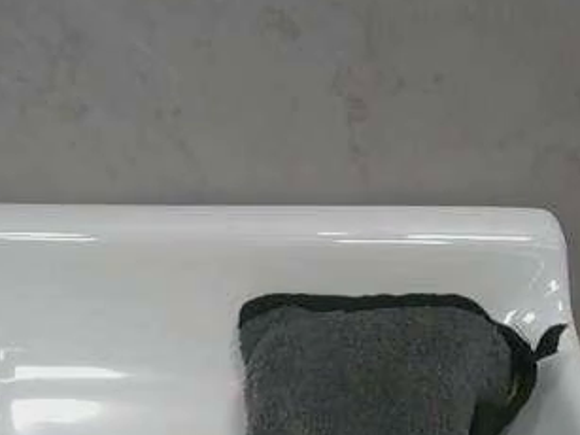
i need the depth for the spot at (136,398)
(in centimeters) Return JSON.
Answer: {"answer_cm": 26.4}
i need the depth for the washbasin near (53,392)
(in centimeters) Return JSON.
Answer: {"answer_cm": 26.8}
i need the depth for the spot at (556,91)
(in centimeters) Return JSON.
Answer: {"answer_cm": 26.7}
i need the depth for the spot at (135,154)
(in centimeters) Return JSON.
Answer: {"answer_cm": 27.5}
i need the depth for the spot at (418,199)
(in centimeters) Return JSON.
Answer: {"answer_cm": 28.6}
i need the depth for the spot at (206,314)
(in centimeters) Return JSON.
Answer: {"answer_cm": 26.8}
